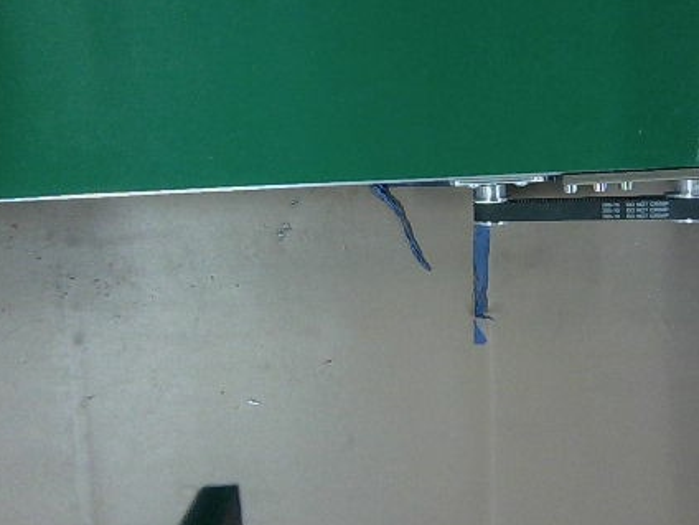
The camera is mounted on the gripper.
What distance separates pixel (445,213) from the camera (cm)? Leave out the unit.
45

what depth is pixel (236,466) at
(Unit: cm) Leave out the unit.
49

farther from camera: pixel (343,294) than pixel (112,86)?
yes

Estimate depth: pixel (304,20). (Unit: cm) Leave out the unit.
37

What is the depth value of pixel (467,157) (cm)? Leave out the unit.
37

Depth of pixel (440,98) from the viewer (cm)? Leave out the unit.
37

